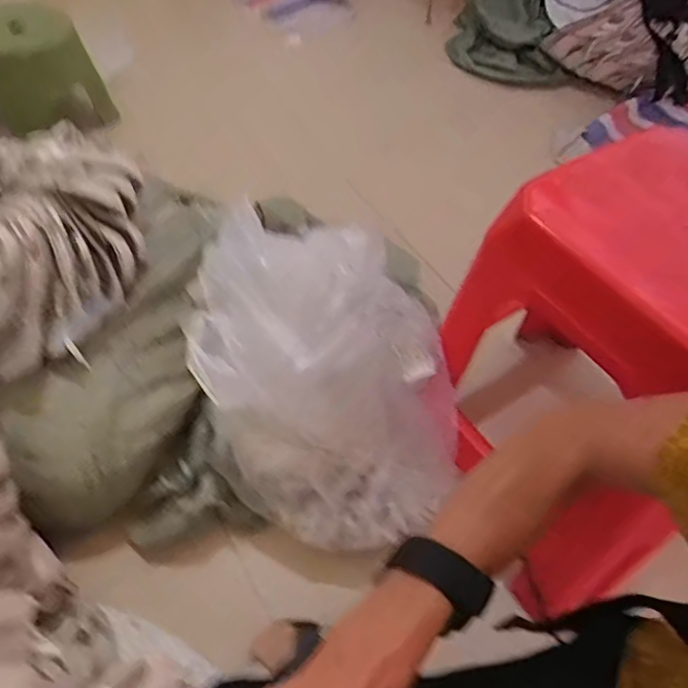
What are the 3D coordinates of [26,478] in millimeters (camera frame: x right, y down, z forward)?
(-400, 169, 728)

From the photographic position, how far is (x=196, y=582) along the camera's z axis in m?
0.79

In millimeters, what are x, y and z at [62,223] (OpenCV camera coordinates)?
(-390, -167, 801)

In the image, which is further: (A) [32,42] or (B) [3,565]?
(A) [32,42]

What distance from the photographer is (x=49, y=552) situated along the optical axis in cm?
75.9

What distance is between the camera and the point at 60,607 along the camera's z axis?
0.73 meters

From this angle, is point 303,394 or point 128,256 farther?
point 128,256

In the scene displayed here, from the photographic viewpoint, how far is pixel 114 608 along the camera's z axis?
753mm

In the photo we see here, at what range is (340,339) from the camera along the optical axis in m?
0.71

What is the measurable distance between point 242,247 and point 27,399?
0.34 meters

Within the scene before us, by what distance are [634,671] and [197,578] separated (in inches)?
22.35

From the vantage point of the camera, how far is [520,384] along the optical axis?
115.9 centimetres

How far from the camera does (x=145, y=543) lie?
0.82 meters

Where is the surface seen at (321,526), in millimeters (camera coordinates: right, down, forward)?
(-31, 247, 784)

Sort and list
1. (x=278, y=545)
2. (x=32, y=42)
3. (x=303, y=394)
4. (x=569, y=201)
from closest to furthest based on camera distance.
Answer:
(x=569, y=201)
(x=303, y=394)
(x=278, y=545)
(x=32, y=42)

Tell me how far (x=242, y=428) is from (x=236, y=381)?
9.1 centimetres

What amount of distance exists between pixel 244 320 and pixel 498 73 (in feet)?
4.46

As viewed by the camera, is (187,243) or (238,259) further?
(187,243)

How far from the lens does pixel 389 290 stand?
0.73 m

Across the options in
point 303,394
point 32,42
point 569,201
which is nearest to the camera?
point 569,201

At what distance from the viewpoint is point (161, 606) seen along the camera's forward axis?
76.4 centimetres

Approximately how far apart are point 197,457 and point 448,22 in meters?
1.75

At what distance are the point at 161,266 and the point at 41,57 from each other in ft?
2.37
